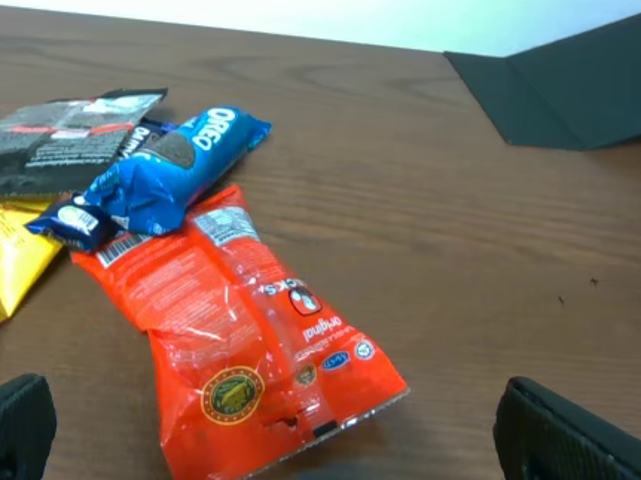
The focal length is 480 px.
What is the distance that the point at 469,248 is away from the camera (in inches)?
13.92

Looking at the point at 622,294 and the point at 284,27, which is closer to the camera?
the point at 622,294

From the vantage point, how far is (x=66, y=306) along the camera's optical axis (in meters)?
0.255

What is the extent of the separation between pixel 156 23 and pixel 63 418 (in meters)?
0.475

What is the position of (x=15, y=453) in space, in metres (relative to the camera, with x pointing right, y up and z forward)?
(-0.054, -0.038, 0.080)

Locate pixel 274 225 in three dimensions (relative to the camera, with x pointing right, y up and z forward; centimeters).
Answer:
(-3.3, 1.0, 33.3)

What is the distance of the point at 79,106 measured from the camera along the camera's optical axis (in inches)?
13.32

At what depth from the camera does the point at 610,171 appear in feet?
1.533

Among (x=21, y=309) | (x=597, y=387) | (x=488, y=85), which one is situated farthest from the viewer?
(x=488, y=85)

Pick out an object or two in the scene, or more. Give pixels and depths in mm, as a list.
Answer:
- red packet (237, 333): 220 mm

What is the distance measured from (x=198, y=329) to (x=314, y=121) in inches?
10.69

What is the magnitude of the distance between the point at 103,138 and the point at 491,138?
35.1cm

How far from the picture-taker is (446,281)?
12.85 inches

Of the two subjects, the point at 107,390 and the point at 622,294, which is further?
the point at 622,294

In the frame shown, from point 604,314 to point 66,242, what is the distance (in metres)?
0.332

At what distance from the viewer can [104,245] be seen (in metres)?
0.252

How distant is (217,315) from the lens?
223 millimetres

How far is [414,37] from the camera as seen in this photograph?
1.993 feet
